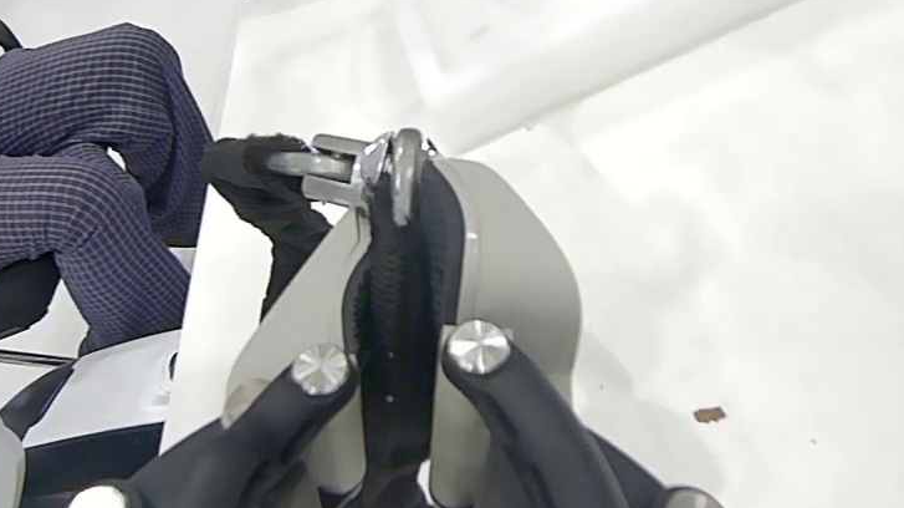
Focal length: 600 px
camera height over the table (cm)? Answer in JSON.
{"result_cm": 25.6}
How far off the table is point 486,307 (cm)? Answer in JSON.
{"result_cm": 17.4}
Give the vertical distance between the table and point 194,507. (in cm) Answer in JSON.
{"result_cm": 20.2}
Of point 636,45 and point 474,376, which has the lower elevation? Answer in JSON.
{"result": "point 636,45"}
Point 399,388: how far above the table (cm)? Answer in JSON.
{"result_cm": 15.9}
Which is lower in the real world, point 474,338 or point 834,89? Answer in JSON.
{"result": "point 834,89"}
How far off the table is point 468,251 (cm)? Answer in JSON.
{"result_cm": 17.9}
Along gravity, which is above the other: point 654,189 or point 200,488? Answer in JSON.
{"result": "point 200,488"}
